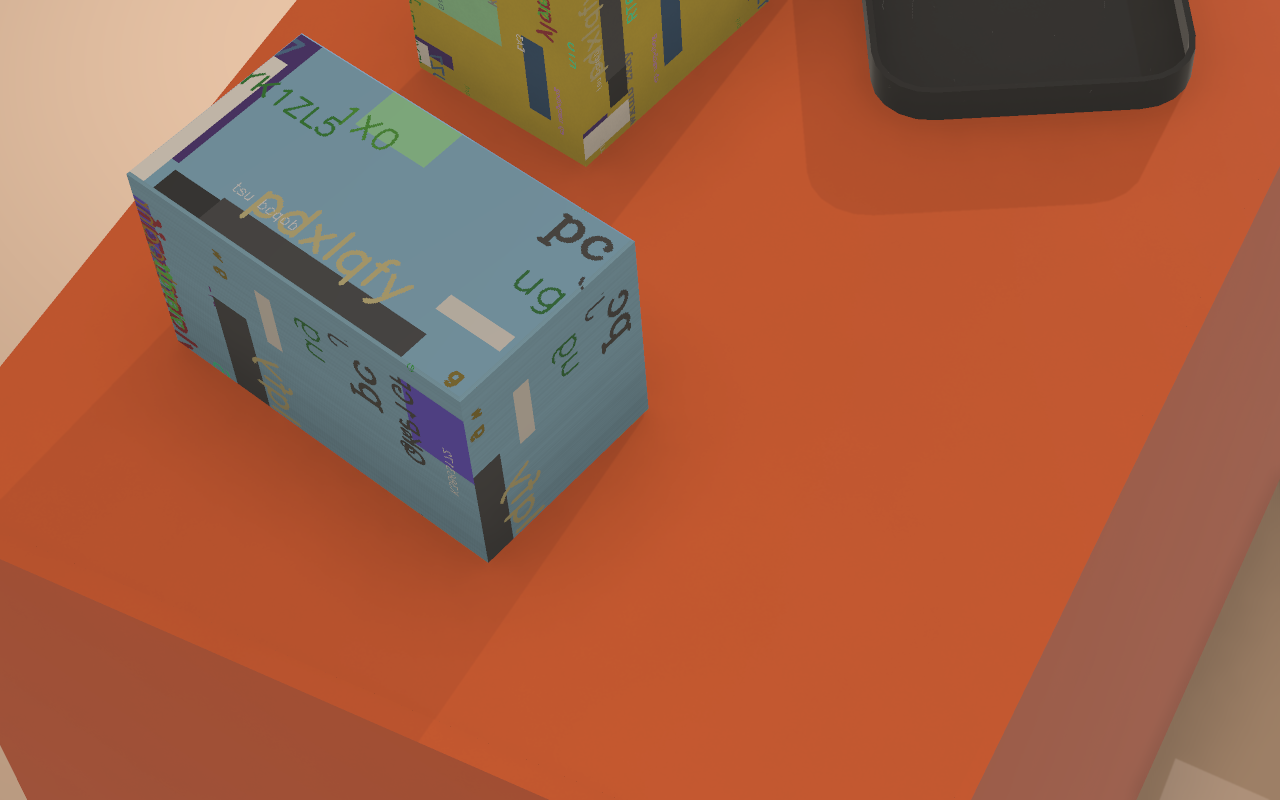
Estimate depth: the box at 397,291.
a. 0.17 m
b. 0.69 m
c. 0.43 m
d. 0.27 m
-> b
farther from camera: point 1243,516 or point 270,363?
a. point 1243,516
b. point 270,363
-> a
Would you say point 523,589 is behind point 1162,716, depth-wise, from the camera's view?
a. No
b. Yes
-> a
